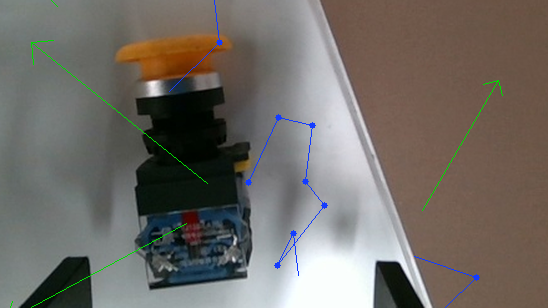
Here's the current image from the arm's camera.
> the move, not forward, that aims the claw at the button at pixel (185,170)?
Left by 1.6 cm, up by 3.7 cm
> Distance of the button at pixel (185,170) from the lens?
15.5 cm
